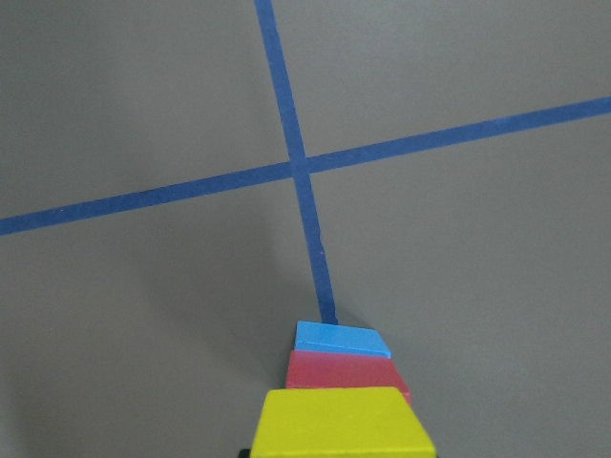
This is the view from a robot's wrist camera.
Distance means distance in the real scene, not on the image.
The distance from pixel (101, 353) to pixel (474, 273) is 9.3 inches.
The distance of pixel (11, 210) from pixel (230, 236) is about 5.3 inches.
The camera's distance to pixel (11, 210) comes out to 10.7 inches.
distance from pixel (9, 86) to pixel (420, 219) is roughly 10.4 inches
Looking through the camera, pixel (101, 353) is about 10.8 inches away.
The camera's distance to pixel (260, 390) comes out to 10.8 inches.
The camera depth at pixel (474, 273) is 10.7 inches.
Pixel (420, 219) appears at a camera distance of 10.7 inches.
